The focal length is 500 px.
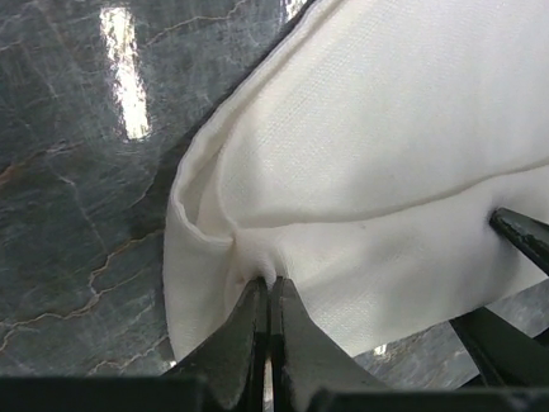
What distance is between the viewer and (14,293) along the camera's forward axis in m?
0.121

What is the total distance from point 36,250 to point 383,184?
116mm

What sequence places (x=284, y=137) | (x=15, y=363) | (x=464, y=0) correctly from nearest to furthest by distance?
(x=15, y=363) < (x=284, y=137) < (x=464, y=0)

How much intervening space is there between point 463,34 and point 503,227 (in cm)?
7.8

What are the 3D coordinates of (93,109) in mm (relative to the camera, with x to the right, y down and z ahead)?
(-42, -22, 116)

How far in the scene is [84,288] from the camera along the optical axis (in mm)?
131

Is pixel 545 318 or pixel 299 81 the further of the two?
pixel 545 318

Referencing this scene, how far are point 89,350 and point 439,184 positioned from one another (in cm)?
14.0

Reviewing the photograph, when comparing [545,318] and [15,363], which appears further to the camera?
[545,318]

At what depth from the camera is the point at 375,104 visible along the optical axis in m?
0.165

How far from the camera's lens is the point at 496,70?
193 mm

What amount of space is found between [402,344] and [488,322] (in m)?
0.041

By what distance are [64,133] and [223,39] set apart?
0.150 ft

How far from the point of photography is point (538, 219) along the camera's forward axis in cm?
22.8

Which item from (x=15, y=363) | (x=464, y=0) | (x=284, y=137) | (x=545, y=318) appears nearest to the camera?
(x=15, y=363)

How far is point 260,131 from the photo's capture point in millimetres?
143

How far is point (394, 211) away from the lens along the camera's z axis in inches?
7.40

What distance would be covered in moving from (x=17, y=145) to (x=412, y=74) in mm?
124

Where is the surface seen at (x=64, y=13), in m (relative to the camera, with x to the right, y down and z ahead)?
(-0.044, -0.040, 0.106)

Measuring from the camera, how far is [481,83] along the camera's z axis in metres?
0.191

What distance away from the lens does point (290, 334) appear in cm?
9.7

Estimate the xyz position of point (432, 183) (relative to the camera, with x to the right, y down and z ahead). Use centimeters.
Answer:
(6.2, -0.9, 19.5)

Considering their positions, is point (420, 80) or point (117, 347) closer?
point (117, 347)
